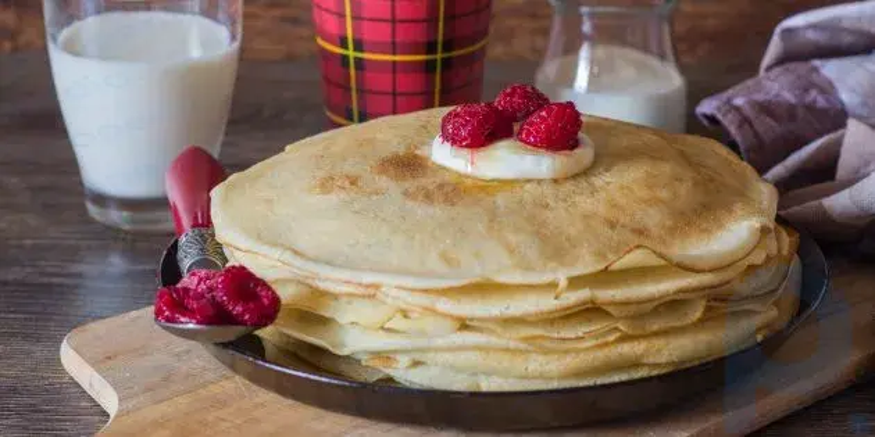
- Any idea how far the raspberry located at (475, 125) is from the spoon located at (196, 235)?
- 11 cm
- How far off is the raspberry on spoon located at (188, 307) from whoever took this picture?
- 63 cm
- Report the depth value at the raspberry located at (475, 125).
- 69 cm
- Find the distance between the top pancake located at (484, 221) and the raspberry on spoon located at (188, 307).
- 10 cm
- Work out how far the point at (690, 360) is from the camera's viewpoint.
- 65 cm
- Tell me the distance from the camera to the spoon located at (196, 235).
- 72 cm
- the depth at the top pancake located at (484, 221)?
- 66 cm
